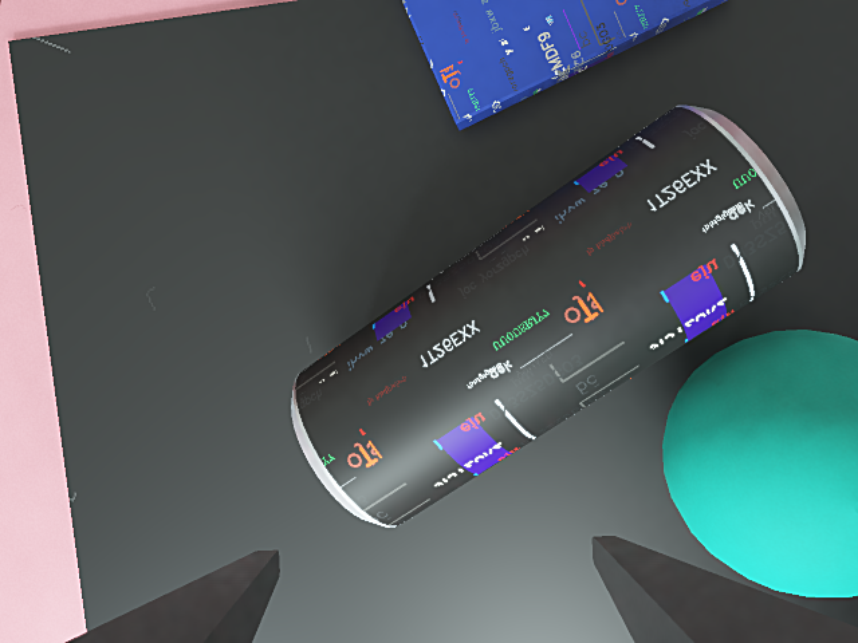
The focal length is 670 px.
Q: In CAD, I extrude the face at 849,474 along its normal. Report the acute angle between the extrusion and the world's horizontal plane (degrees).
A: Approximately 80°.
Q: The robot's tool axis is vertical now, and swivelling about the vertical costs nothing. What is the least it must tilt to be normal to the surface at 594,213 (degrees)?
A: Approximately 37°.
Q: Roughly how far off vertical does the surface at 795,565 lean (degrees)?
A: Approximately 54°.
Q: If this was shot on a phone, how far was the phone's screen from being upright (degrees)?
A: Approximately 80°.
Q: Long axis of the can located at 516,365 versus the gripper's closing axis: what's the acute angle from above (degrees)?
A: Approximately 33°.
